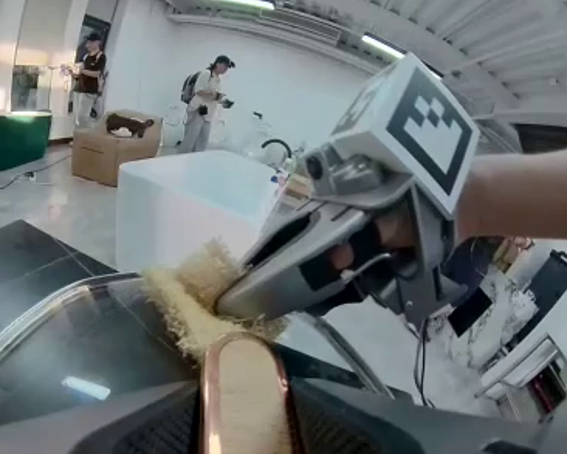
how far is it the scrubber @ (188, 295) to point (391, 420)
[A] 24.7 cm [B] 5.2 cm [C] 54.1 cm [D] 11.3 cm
[D]
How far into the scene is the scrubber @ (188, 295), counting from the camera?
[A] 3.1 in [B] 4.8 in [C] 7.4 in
[B]
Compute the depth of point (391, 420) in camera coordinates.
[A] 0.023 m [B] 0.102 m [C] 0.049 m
[C]
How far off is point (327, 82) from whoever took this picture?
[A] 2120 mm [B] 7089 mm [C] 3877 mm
[C]
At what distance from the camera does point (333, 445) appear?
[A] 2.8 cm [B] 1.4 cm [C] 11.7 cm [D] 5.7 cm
[D]
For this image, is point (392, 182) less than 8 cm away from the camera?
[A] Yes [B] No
[B]
